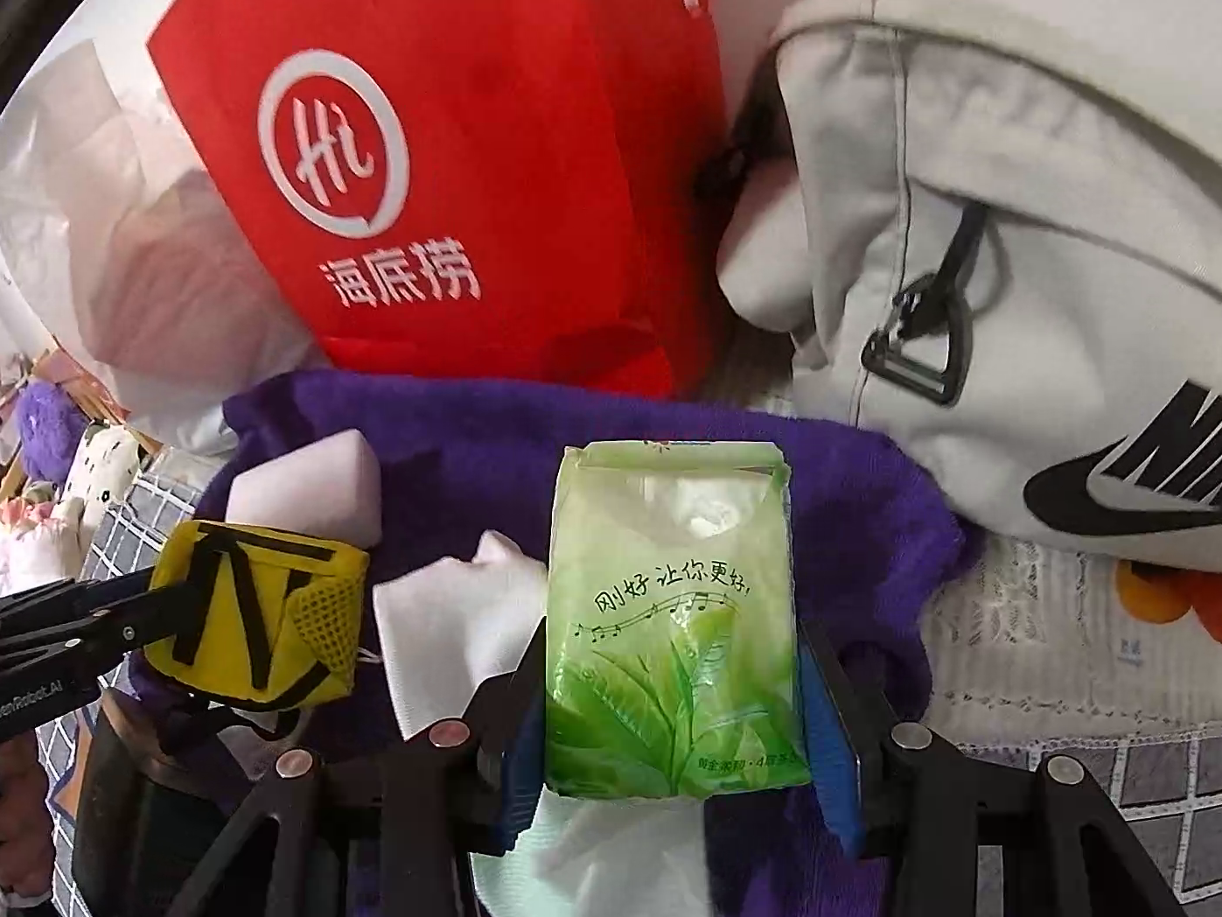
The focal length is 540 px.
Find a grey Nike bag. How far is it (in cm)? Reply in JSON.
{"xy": [1090, 299], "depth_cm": 10.7}
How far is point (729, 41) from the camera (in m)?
0.168
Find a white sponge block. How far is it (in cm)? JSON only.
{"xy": [322, 488], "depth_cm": 19.4}
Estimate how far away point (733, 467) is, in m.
0.115
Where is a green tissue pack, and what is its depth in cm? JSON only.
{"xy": [672, 615], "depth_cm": 10.0}
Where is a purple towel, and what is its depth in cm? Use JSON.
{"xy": [468, 453], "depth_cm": 23.1}
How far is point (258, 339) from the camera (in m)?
0.243
